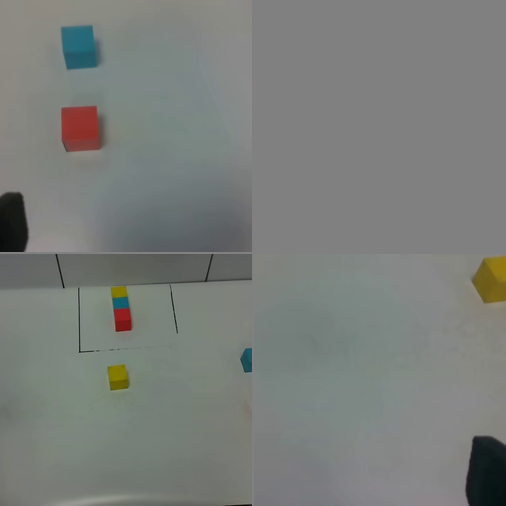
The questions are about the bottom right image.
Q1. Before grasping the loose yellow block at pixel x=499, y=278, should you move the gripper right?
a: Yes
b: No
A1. a

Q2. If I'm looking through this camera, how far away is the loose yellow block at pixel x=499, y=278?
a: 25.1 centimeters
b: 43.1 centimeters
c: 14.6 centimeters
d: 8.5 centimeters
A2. b

